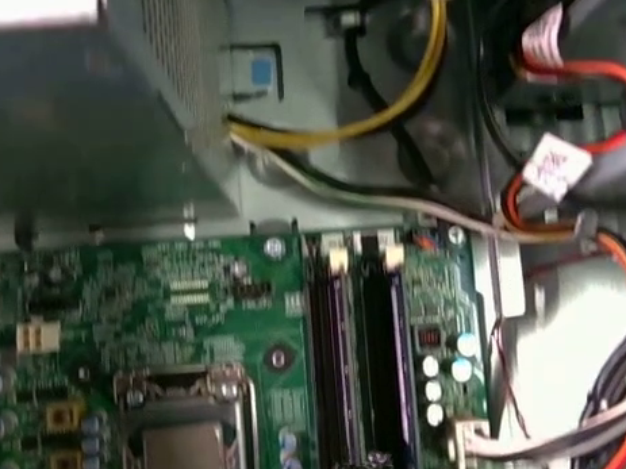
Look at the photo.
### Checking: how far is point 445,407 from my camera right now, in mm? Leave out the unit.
197

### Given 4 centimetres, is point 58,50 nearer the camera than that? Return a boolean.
false

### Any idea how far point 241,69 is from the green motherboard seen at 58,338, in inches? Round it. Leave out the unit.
5

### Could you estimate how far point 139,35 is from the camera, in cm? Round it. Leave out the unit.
9

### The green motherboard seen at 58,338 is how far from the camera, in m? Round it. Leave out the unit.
0.21

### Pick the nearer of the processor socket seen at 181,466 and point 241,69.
processor socket seen at 181,466

